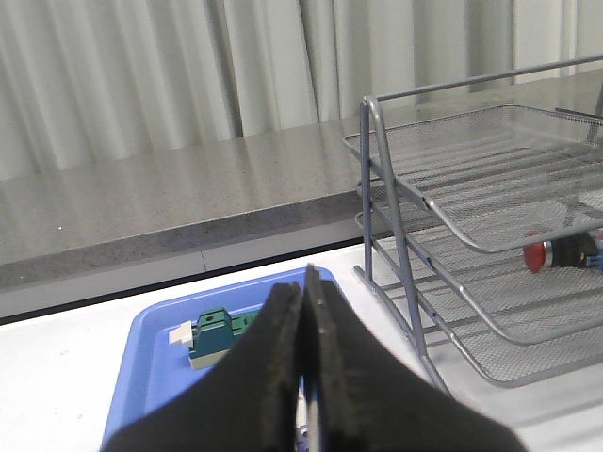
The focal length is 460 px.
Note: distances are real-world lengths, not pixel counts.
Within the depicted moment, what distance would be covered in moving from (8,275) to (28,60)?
0.703 m

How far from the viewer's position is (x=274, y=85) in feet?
4.199

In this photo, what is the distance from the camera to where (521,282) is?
21.32 inches

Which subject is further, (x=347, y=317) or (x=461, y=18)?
(x=461, y=18)

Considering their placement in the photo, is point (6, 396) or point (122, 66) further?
point (122, 66)

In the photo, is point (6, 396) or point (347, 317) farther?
point (6, 396)

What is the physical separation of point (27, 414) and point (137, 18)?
0.976m

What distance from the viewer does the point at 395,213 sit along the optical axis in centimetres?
44.6

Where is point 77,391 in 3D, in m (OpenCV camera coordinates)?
(-0.253, 0.210, 0.525)

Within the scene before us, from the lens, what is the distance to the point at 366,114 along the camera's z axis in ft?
1.572

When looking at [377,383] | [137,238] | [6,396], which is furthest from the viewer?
[137,238]

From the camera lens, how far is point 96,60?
1174 millimetres

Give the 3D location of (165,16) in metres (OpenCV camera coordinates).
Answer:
(-0.349, -0.481, 1.186)

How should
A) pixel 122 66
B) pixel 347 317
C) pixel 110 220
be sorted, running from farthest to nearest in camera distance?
pixel 122 66, pixel 110 220, pixel 347 317

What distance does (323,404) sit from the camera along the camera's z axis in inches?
2.68

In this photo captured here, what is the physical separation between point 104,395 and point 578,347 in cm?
49.3

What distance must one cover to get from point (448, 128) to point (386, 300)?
27.6 centimetres

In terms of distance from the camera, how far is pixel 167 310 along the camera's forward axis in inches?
23.93

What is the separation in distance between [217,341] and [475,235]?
11.83 inches

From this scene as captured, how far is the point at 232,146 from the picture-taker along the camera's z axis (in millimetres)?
1213

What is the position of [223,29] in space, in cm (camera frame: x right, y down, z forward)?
(-20.8, -46.5, 123.1)

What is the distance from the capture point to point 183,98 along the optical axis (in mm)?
1271

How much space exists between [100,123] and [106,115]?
3.7 centimetres
